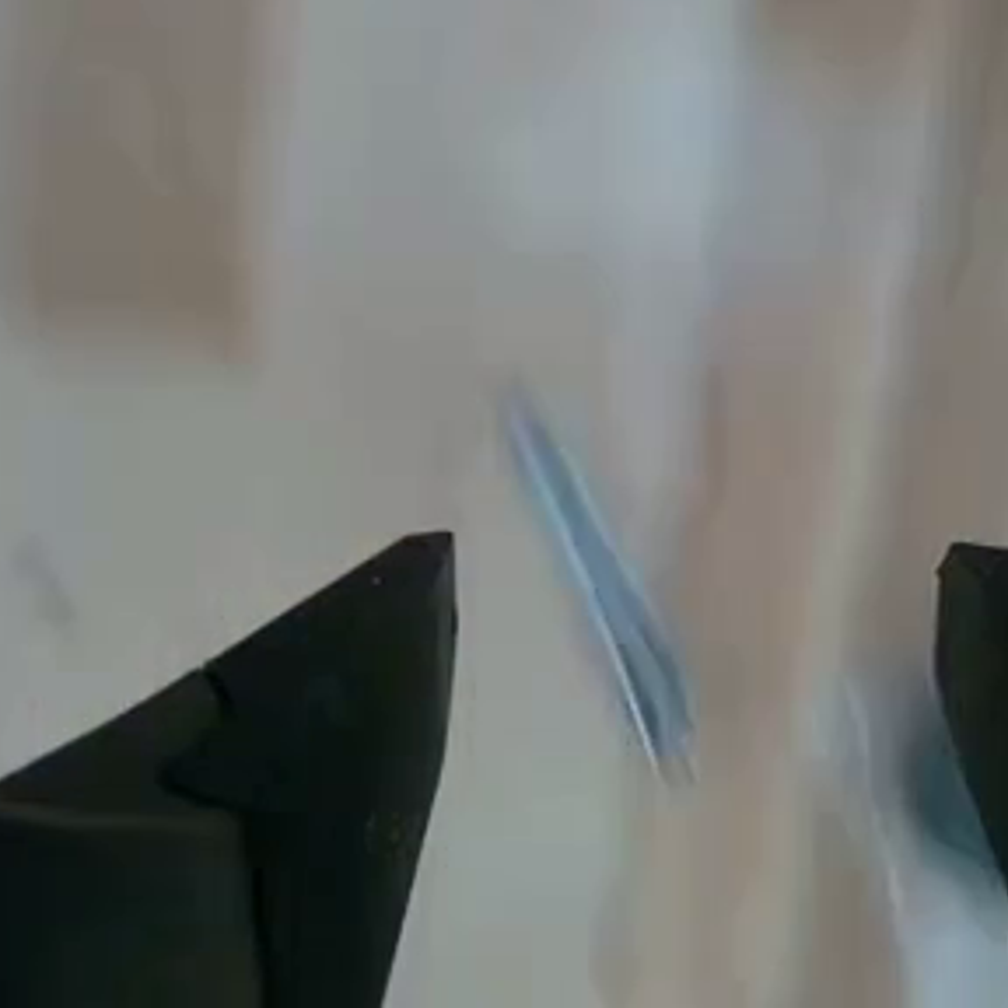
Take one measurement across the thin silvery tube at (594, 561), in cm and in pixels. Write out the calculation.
Actual size ≈ 9.6 cm
Opposite edges: (520, 390), (687, 772)
Size in pixels = √((687 - 520)² + (772 - 390)²) = 417 px
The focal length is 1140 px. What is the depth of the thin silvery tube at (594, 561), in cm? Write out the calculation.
Distance from the camera = focal length × actual size / size in pixels = 1140 × 9.6 / 417 = 26.2 cm
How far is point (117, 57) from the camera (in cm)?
21.8
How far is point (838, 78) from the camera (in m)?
0.242
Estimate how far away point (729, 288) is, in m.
0.244
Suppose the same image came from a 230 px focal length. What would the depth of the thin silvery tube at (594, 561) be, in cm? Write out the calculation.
Distance from the camera = focal length × actual size / size in pixels = 230 × 9.6 / 417 = 5.3 cm
